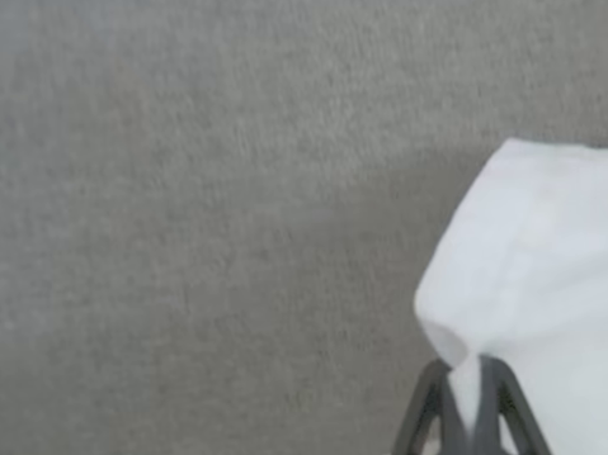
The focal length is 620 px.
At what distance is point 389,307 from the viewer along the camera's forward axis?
0.181m

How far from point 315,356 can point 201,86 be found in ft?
0.297

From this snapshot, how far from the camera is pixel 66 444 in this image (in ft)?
0.611

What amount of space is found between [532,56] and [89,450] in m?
0.176

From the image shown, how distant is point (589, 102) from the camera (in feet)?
0.616

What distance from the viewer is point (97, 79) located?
0.706ft

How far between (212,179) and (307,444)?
8.3cm

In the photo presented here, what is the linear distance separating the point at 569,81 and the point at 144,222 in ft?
0.450

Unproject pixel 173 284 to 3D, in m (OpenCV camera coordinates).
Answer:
(-0.036, 0.017, 0.193)

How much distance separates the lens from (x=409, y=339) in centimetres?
17.8

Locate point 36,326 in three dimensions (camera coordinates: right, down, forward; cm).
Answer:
(-7.3, 2.9, 19.7)

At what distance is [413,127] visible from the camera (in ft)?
0.637

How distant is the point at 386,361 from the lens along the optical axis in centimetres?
17.7

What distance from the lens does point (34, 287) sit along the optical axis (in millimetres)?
200

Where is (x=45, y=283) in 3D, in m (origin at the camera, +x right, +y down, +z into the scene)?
(-0.072, 0.017, 0.200)

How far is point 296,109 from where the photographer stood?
0.202 meters

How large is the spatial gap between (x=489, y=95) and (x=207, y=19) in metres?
0.092

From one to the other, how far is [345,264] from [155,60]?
8.8cm
